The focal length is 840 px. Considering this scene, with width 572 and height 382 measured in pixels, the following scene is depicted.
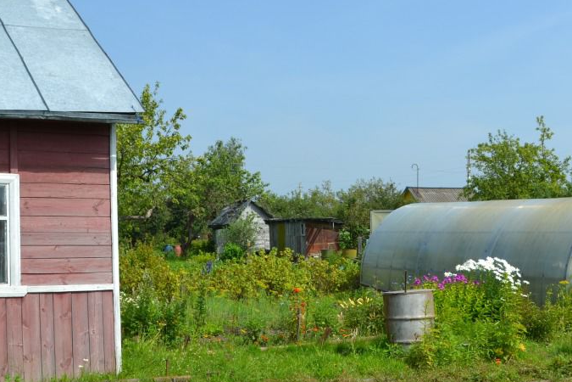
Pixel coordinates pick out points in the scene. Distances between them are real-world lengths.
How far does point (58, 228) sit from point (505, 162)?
21.2m

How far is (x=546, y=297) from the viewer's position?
551 inches

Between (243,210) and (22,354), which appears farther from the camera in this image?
(243,210)

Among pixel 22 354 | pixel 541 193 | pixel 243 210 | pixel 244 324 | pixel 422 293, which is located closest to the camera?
pixel 22 354

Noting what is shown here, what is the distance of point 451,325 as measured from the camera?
11.1 metres

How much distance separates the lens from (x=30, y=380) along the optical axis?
933 centimetres

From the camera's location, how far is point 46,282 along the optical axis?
951cm

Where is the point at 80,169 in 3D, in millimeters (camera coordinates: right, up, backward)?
(-2393, 246, -9795)

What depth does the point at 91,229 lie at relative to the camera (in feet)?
32.1

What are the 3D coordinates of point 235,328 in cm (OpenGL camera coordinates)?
(-78, -211, -1269)

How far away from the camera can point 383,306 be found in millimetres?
12320

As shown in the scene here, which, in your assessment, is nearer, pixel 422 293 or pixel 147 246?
pixel 422 293

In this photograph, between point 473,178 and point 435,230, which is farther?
point 473,178

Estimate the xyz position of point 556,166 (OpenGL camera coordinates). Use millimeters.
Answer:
(8995, 796, -27721)

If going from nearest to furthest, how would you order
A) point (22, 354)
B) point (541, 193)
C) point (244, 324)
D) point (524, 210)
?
point (22, 354) → point (244, 324) → point (524, 210) → point (541, 193)

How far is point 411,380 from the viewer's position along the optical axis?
9.22 m

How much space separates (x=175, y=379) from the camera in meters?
9.29

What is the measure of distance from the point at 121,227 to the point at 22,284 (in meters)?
27.7

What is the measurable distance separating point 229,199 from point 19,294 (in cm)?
5493

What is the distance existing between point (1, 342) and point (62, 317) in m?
0.71

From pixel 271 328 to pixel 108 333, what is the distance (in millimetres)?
3775

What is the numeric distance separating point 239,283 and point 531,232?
6.41 meters

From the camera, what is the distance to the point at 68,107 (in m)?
9.51
